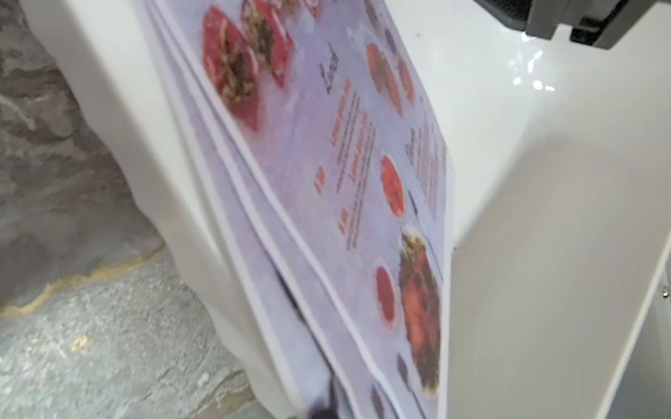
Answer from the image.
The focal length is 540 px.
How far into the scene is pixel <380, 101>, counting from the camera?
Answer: It's about 16.0 centimeters away.
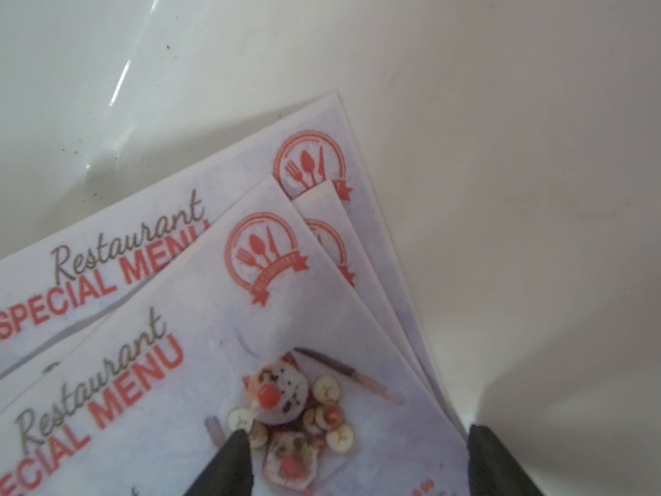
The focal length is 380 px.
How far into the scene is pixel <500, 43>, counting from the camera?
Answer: It's about 7.5 centimeters away.
